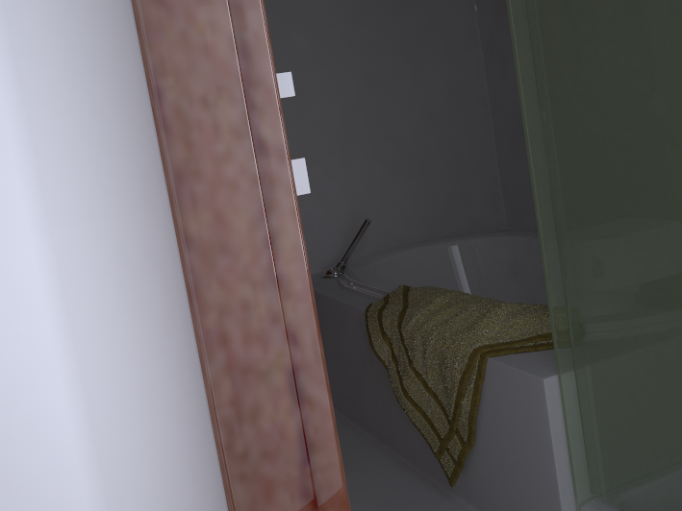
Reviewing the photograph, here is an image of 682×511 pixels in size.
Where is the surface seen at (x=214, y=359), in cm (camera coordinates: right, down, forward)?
(-8, 7, 56)

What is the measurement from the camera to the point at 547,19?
63.0 inches

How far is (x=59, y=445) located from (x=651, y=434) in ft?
4.20

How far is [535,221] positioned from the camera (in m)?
3.56

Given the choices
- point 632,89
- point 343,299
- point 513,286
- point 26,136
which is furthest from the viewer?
point 513,286

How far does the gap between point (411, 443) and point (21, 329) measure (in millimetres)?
2089

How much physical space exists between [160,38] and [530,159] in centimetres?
127

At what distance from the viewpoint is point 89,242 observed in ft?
1.90

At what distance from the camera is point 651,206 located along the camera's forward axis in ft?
4.75

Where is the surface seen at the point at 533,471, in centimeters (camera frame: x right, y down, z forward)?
(43, 48, 191)

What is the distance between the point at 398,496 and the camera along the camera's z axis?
2.40 meters

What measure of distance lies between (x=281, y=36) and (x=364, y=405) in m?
1.47

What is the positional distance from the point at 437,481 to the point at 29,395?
6.53 ft

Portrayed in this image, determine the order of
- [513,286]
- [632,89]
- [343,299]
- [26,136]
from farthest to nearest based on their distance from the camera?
[513,286] > [343,299] > [632,89] > [26,136]

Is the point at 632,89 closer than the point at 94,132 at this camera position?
No

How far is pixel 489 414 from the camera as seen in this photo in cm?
205

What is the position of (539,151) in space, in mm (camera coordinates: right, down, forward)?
(402, -211, 1705)

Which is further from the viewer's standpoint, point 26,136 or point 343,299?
point 343,299

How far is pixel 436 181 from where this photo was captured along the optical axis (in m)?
3.63

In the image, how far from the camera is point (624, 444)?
167cm

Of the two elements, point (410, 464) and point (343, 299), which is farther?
point (343, 299)

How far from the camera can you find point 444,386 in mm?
2190

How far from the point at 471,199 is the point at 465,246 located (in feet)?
1.04
